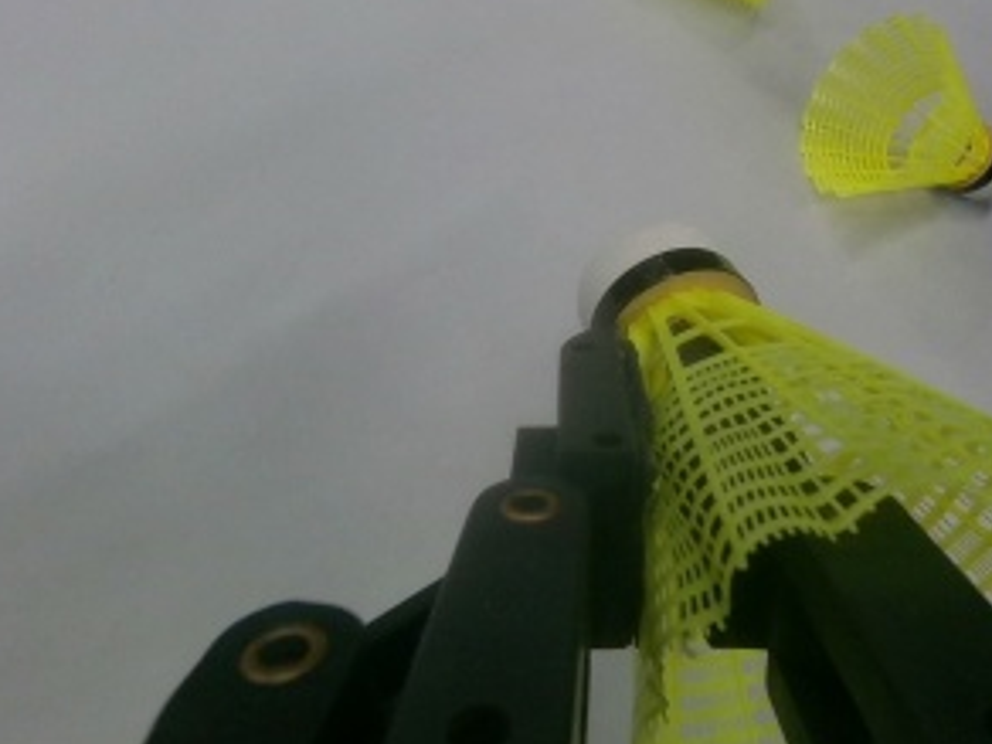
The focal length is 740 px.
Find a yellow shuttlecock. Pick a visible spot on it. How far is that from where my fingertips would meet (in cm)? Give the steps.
Where the fingertips would meet: pixel (638, 392), depth ≈ 11.4 cm
Yellow shuttlecock: pixel (895, 130), depth ≈ 28.2 cm
Forward = object depth − fingertip depth = 28.2 − 11.4 = 16.8 cm
Right of the fingertips ≈ 11.3 cm
Down from the fingertips ≈ -8.9 cm
Total distance = √(forward² + right² + down²) = √(16.8² + 11.3² + (-8.9)²) = 22.1 cm
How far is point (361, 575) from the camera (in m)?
0.177
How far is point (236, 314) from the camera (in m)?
0.200
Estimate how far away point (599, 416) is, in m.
0.086
